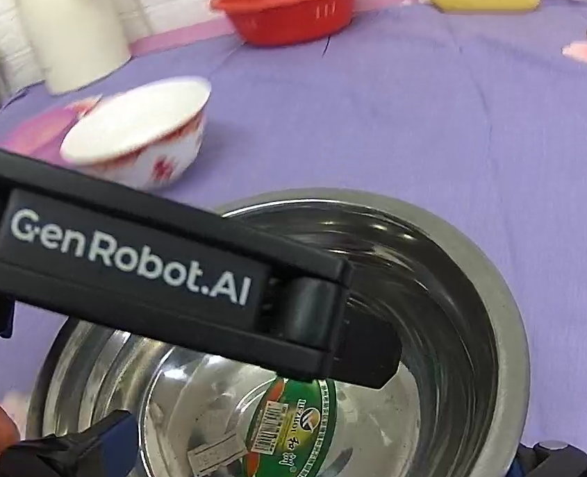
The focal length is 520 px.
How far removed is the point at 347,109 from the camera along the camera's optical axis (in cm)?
38.6

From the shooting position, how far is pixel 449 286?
133mm

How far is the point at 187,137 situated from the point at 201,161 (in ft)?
0.154

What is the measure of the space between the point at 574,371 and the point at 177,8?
693mm

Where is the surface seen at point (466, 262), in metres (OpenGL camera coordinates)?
(0.044, -0.006, -0.128)

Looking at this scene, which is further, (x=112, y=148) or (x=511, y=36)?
(x=511, y=36)

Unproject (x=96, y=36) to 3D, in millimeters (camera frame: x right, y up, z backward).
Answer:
(-254, 269, -608)

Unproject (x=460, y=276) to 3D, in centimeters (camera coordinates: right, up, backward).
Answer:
(4.3, -0.9, -12.8)

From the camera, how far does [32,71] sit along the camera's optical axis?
2.481ft

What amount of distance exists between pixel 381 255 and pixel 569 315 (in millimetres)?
107

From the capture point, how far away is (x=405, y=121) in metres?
0.352

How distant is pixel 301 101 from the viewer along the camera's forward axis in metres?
0.413

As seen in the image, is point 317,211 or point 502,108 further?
point 502,108

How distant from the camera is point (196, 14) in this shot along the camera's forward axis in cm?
68.9

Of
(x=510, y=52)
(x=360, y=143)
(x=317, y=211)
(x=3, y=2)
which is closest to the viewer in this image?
(x=317, y=211)

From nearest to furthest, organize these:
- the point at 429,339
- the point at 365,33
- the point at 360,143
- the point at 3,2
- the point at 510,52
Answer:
the point at 429,339 → the point at 360,143 → the point at 510,52 → the point at 365,33 → the point at 3,2

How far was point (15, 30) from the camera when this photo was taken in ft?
2.332

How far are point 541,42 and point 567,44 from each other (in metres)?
0.026

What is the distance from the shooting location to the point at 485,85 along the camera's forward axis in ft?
1.235

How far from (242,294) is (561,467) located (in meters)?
0.062

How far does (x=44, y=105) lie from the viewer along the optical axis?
0.612m

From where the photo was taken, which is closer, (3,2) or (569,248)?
(569,248)

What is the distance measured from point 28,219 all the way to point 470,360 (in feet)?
0.334
